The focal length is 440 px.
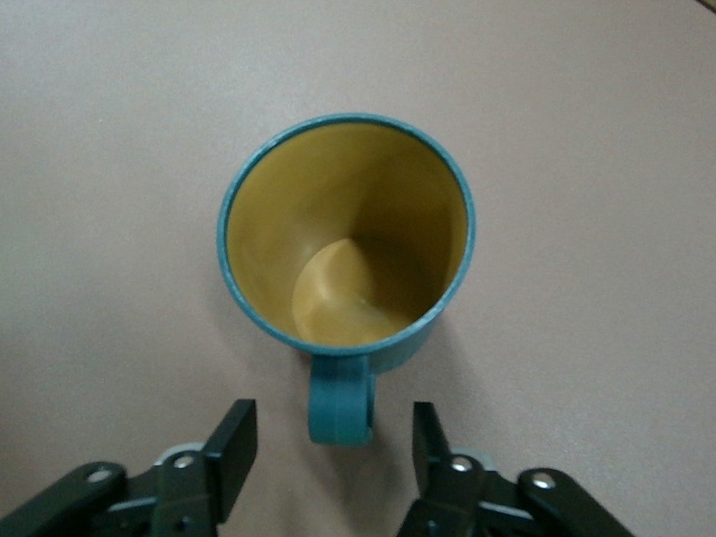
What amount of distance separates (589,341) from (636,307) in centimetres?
3.2

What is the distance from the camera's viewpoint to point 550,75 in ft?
0.886

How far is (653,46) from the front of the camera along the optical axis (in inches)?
10.73

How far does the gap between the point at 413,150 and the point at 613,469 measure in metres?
0.169

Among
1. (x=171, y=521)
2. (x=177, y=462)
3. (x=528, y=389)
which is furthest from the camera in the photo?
(x=528, y=389)

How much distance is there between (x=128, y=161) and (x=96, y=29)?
0.120m

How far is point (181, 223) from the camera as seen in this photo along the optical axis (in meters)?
0.249

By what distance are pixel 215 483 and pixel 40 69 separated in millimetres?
321

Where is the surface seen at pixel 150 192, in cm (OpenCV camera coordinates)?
(-12.6, -4.8, 25.7)

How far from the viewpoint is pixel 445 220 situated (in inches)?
6.55

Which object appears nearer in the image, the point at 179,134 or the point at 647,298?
the point at 647,298

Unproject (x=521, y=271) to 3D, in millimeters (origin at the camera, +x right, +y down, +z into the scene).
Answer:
(85, -1, 228)

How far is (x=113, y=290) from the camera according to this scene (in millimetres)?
237

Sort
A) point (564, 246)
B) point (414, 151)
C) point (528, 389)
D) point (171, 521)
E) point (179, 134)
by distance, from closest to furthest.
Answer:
point (171, 521)
point (414, 151)
point (528, 389)
point (564, 246)
point (179, 134)

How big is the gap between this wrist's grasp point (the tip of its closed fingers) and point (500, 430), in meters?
0.086

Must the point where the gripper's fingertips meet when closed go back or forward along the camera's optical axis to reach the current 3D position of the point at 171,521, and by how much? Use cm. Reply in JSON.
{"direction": "back", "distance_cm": 8.0}

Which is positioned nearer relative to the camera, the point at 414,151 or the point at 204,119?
the point at 414,151

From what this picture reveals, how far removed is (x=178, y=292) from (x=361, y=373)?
144mm

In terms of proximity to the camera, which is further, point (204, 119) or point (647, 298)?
point (204, 119)

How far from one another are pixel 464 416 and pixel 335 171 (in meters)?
0.128

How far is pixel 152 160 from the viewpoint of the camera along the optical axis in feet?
0.870

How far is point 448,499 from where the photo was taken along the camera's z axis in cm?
9.4

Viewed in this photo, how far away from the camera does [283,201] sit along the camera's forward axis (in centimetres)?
17.4

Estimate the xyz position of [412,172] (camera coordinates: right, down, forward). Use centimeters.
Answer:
(1.9, -3.8, 16.3)

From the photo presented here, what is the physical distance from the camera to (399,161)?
0.531 ft

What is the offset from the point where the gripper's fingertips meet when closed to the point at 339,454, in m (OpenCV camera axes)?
(0.000, 0.023, 0.039)

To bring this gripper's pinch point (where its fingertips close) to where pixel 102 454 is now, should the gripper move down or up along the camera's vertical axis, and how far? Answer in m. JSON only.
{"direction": "down", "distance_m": 0.026}
